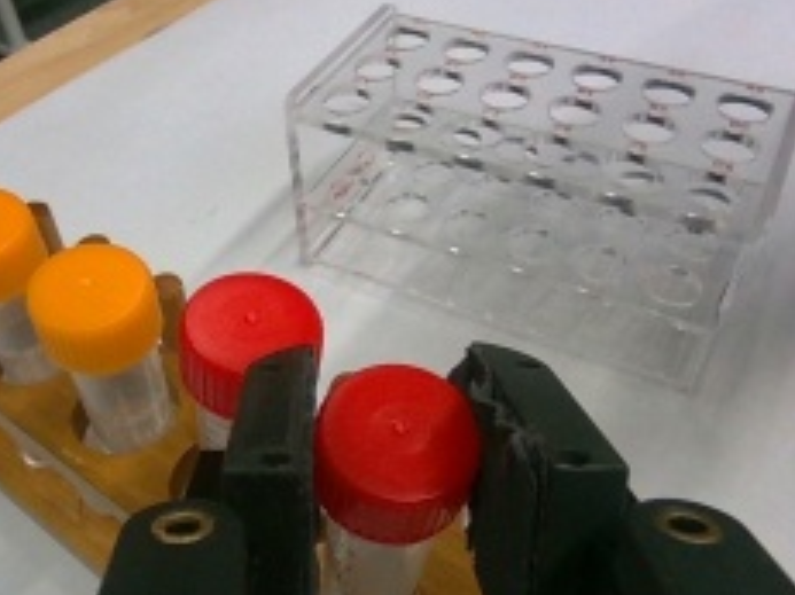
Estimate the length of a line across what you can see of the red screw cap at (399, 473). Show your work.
Physical size ≈ 2.1 cm
Edge pixels: (399, 366), (399, 545)
Size in the image = 545 − 366 = 179 px
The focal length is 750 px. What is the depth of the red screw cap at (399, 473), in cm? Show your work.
Distance = focal length × physical size ÷ size in the image = 750 × 2.1 ÷ 179 = 8.8 cm
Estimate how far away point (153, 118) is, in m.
0.386
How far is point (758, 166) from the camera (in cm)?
21.9
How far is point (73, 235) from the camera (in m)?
0.330
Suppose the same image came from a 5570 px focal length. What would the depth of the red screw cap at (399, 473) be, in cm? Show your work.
Distance = focal length × physical size ÷ size in the image = 5570 × 2.1 ÷ 179 = 65.3 cm
